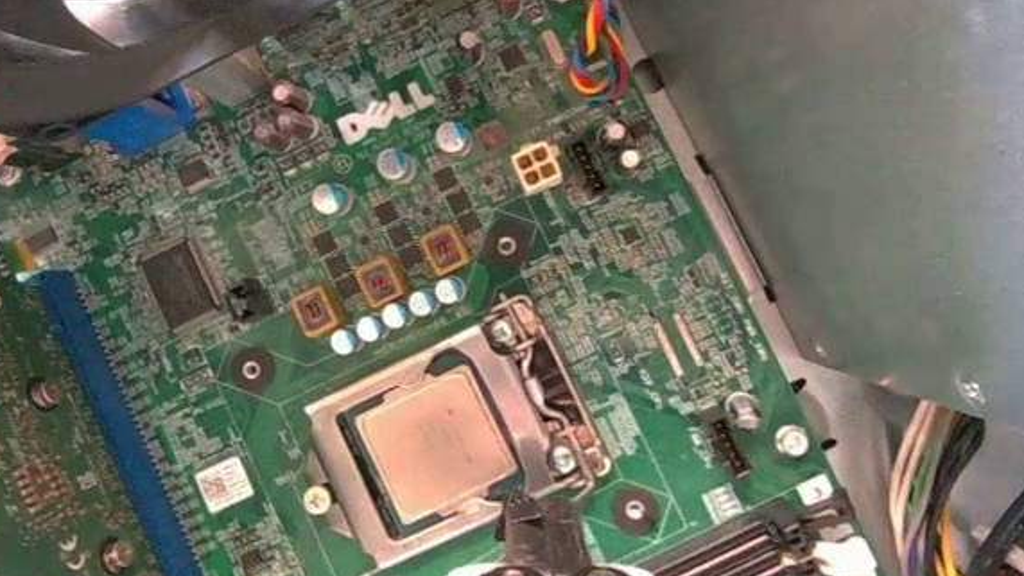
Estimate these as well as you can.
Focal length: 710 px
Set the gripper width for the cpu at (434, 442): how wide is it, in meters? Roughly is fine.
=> My estimate is 0.03 m.
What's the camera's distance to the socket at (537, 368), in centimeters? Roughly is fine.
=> I'd estimate 18 cm.
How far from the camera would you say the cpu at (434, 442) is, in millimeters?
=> Somewhere near 180 mm.
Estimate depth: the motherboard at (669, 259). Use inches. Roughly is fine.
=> Maybe 7 in.
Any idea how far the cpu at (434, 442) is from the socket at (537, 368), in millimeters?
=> The distance is about 32 mm.
